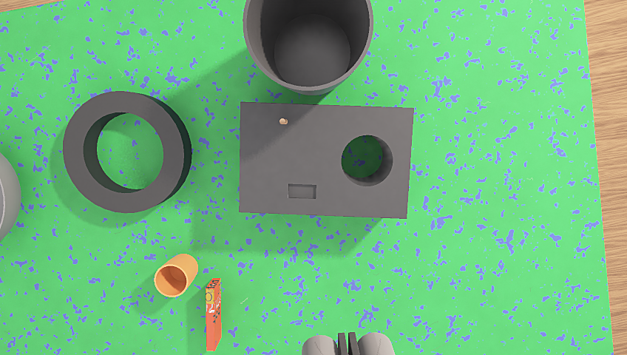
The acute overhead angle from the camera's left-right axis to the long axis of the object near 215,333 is 89 deg.
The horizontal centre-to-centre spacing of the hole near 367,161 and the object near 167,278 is 214 millimetres.
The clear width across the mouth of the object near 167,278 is 29 millimetres.
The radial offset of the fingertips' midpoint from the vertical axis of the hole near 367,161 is 42 millimetres.
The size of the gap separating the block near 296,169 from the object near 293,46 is 8 millimetres.
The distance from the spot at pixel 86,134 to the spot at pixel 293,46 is 210 millimetres.
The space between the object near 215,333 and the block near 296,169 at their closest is 88 millimetres.
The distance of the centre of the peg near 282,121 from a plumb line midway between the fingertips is 72 millimetres.
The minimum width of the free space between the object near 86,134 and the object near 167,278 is 54 millimetres.
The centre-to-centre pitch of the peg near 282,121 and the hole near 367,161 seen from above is 76 millimetres.
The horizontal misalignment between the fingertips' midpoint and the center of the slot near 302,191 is 24 millimetres.
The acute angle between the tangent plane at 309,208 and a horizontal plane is 0 deg.
